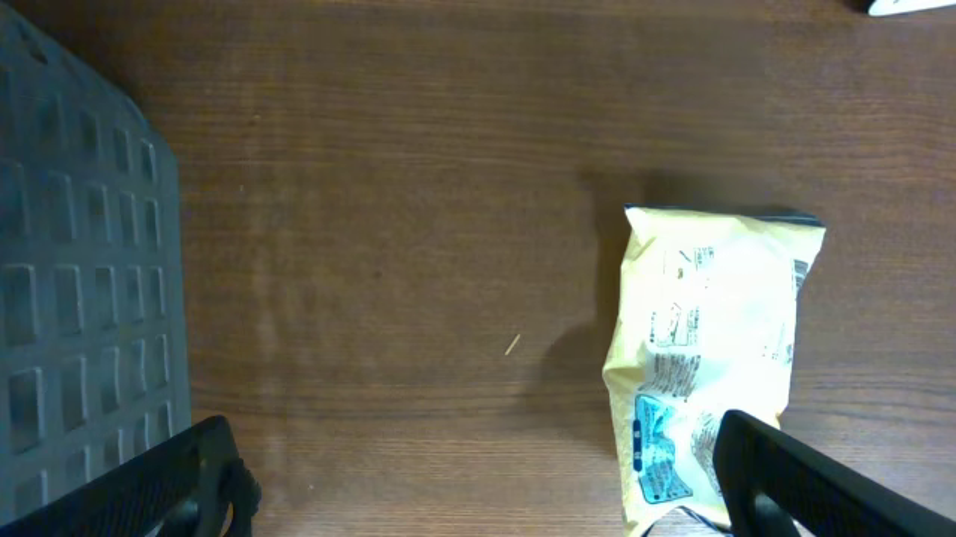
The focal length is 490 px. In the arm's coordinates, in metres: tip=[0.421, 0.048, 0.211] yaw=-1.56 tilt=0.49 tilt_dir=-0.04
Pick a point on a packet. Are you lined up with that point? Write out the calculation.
Packet: at (714, 267)
Where the gripper would land: (470, 331)
Offset right in the image ≈ 0.147 m
Offset up in the image ≈ 0.041 m
Image right, in the arm's axes = (cos(yaw), sin(yaw)) = (cos(-1.56), sin(-1.56)) = (0.011, -1.000)
Image up, in the arm's axes = (-sin(yaw), cos(yaw)) = (1.000, 0.011)
Move = offset right × image right + offset up × image up = 0.147 × (0.011, -1.000) + 0.041 × (1.000, 0.011) = (0.043, -0.147) m
New position = tip + move = (0.421, 0.048) + (0.043, -0.147) = (0.464, -0.099) m
Length of the move = √(0.043² + (-0.147)²) = 0.153 m
Lined up (within 0.02 m)? 0.153 ≥ 0.02, so no
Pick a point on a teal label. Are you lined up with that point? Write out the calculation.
Teal label: at (655, 449)
Where the gripper would land: (470, 331)
Offset right in the image ≈ 0.105 m
Offset up in the image ≈ -0.062 m
Image right, in the arm's axes = (cos(yaw), sin(yaw)) = (cos(-1.56), sin(-1.56)) = (0.011, -1.000)
Image up, in the arm's axes = (-sin(yaw), cos(yaw)) = (1.000, 0.011)
Move = offset right × image right + offset up × image up = 0.105 × (0.011, -1.000) + (-0.062) × (1.000, 0.011) = (-0.061, -0.106) m
New position = tip + move = (0.421, 0.048) + (-0.061, -0.106) = (0.360, -0.058) m
Length of the move = √((-0.061)² + (-0.106)²) = 0.122 m
Lined up (within 0.02 m)? 0.122 ≥ 0.02, so no
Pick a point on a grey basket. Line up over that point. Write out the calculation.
Grey basket: at (94, 375)
Where the gripper would land: (470, 331)
Offset right in the image ≈ -0.170 m
Offset up in the image ≈ -0.011 m
Image right, in the arm's axes = (cos(yaw), sin(yaw)) = (cos(-1.56), sin(-1.56)) = (0.011, -1.000)
Image up, in the arm's axes = (-sin(yaw), cos(yaw)) = (1.000, 0.011)
Move = offset right × image right + offset up × image up = -0.170 × (0.011, -1.000) + (-0.011) × (1.000, 0.011) = (-0.013, 0.170) m
New position = tip + move = (0.421, 0.048) + (-0.013, 0.170) = (0.408, 0.218) m
Length of the move = √((-0.013)² + 0.170²) = 0.170 m
Already lined up (within 0.02 m)? 0.170 ≥ 0.02, so no
